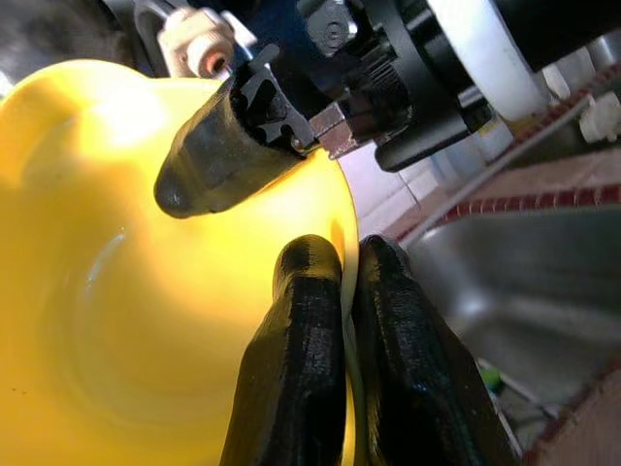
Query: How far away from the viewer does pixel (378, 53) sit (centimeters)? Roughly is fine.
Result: Approximately 10 cm
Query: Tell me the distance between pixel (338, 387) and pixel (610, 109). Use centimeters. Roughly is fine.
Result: Approximately 73 cm
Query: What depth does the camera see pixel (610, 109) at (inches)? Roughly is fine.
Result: Approximately 23 in
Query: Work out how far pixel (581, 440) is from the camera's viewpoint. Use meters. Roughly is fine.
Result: Approximately 0.16 m
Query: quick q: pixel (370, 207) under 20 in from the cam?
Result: No
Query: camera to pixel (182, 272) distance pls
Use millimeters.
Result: Approximately 150 mm
